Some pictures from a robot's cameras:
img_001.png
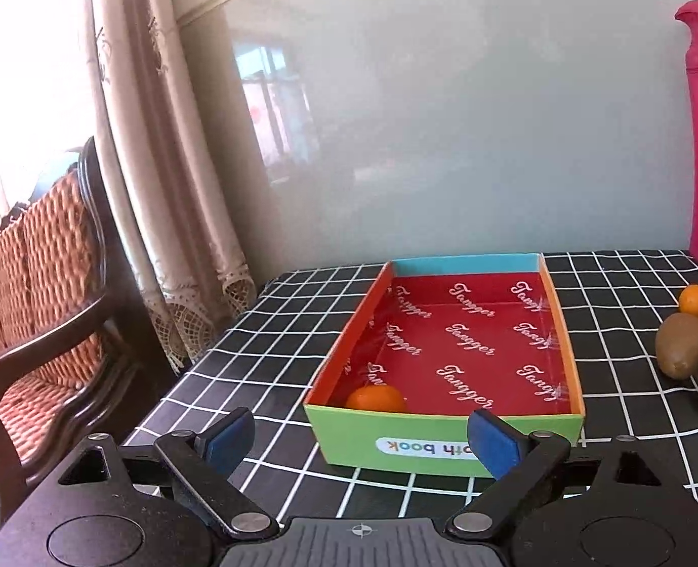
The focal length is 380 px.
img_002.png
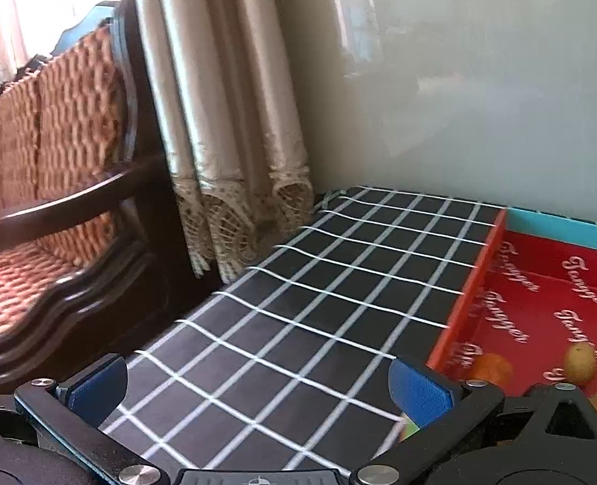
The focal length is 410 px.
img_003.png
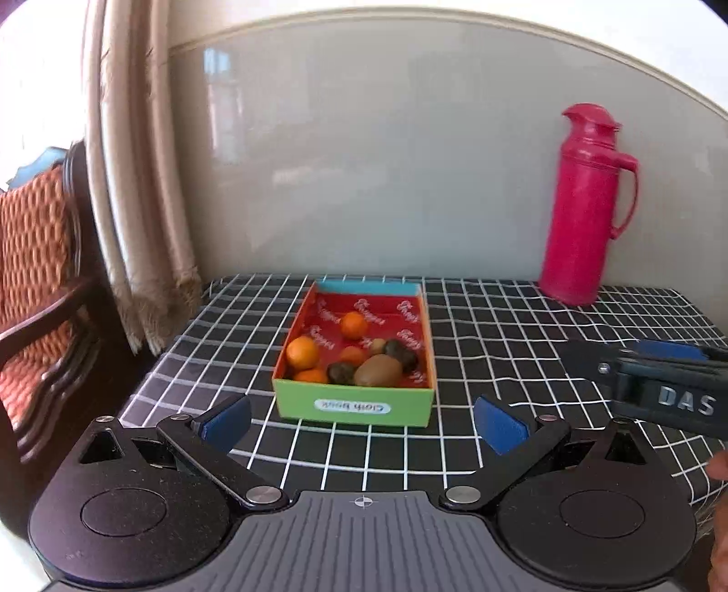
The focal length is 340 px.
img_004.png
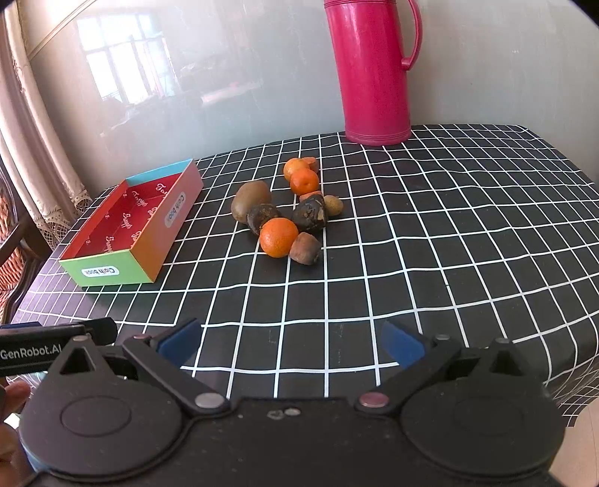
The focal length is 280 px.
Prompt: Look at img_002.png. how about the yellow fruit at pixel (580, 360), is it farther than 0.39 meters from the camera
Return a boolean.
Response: False

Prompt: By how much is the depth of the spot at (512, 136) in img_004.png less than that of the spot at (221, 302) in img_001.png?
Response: 0.249 meters.

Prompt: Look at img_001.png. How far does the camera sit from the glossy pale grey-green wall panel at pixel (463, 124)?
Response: Approx. 0.490 meters.

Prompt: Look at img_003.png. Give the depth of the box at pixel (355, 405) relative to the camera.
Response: Approx. 0.338 meters.

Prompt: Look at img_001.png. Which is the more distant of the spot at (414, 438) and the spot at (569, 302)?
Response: The spot at (569, 302).

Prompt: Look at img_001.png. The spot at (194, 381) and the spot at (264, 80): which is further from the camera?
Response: The spot at (264, 80).

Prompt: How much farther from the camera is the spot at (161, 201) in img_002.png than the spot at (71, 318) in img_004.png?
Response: 0.367 meters.

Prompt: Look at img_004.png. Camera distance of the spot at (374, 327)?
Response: Approx. 0.219 meters.

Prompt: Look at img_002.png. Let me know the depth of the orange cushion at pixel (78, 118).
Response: Approx. 0.734 meters.

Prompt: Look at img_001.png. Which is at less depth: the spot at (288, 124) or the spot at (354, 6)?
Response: The spot at (354, 6).

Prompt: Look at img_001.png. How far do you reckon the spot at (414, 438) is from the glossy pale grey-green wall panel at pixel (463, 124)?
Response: Approx. 0.447 meters.

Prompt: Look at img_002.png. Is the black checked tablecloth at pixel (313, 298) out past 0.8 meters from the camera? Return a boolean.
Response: False

